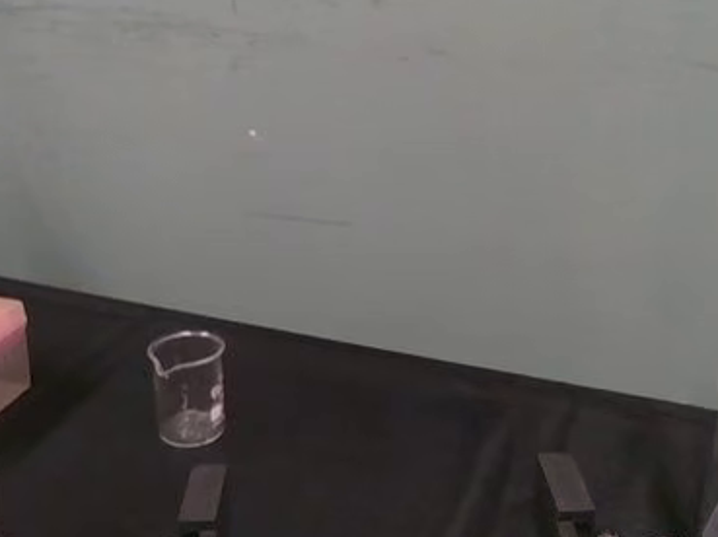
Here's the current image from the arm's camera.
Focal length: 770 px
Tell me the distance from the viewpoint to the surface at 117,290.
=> 931 mm
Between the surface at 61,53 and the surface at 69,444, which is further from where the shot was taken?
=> the surface at 61,53
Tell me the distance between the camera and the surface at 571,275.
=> 740 mm
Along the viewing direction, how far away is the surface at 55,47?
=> 822 mm
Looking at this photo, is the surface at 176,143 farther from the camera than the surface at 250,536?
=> yes
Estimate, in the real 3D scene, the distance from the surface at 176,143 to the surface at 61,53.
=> 165 mm
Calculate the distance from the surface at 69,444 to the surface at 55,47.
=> 565 mm
